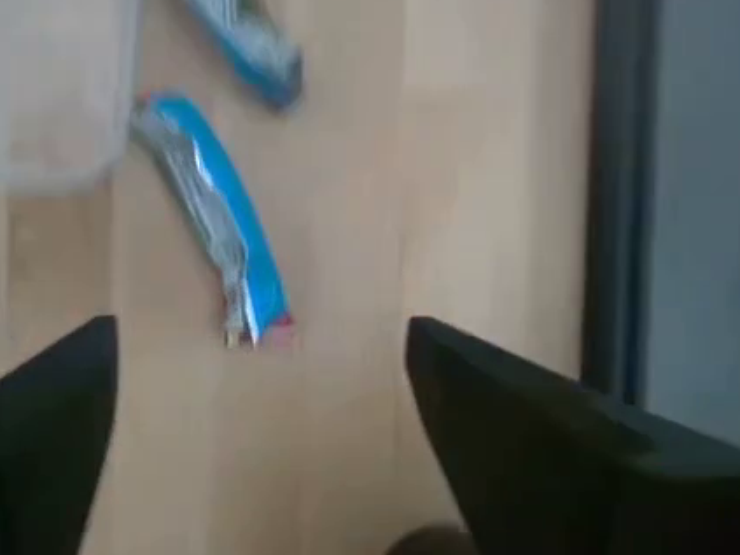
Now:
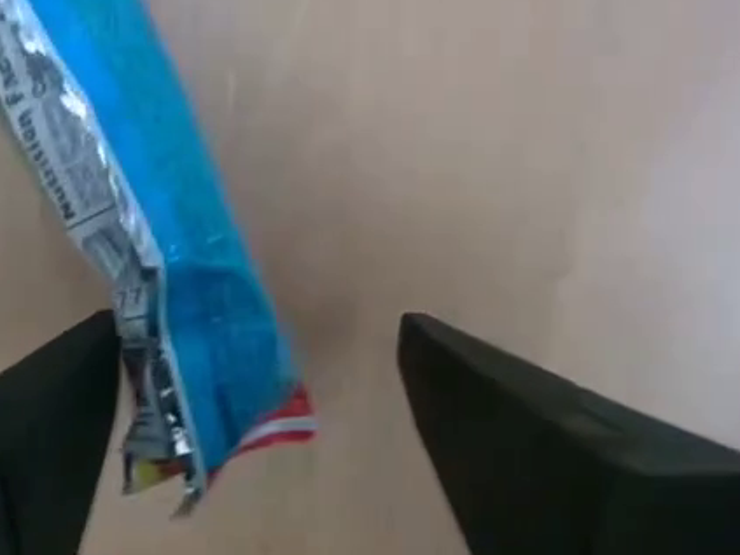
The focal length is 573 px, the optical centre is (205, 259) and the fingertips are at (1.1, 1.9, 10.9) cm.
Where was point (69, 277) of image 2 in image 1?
[199, 280]
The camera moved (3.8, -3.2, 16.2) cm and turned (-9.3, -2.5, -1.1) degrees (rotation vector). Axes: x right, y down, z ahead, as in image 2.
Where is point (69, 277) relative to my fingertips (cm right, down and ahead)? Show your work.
Match in image 1: (199, 280)
Lens distortion: small
With the camera's turn undone = (199, 280) rotated by (9.3, 2.5, 1.1) degrees = (225, 187)
Shift in x = 225 - 69 = 156 px
Pixels from centre = 225 - 205 = 20 px
Depth = (focal length · move right - pixels from centre · move ahead) / shift = (573 · 3.8 - 20 · 16.2) / 156 = (2177.4 - 324) / 156 = 1853.4 / 156 = 11.9 cm
Right of the camera = (x - centre x) · depth / focal length = (69 - 205) · 11.9 / 573 = -2.8 cm
Down from the camera = (y - centre y) · depth / focal length = (277 - 259) · 11.9 / 573 = 0.4 cm
From the fingertips = (right, down, depth) - fingertips = (-2.8, 0.4, 11.9) - (1.1, 1.9, 10.9) = (-3.9, -1.5, 1.0) cm
If I closed now, would that point be between the fingertips? maybe
